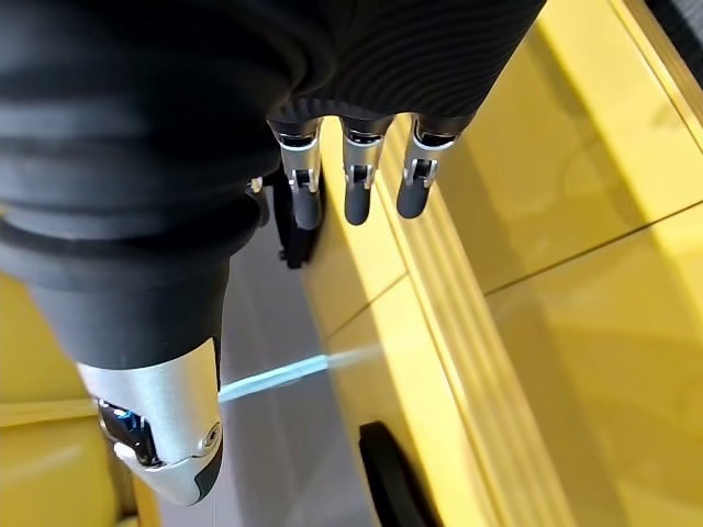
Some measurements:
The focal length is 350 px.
> How far into the scene is the surface at column 681, row 283, counting from the camera? Report lengths in mm.
about 365 mm
> Say whether the surface at column 395, row 446 sits closer to the lens than the surface at column 557, row 490 does. Return a boolean.
false
> What's the distance from my viewpoint to the surface at column 317, row 69? Report lengths in mm.
about 60 mm
> Compute the depth of the surface at column 158, row 286 in camera coordinates. Report lengths in mm.
about 61 mm
> how far away is the surface at column 600, row 337 from the camera in this shot
Report lengths in mm.
about 463 mm
> How far away does the surface at column 173, row 291 sit from the point where this was shot? Report lengths in mm.
about 64 mm
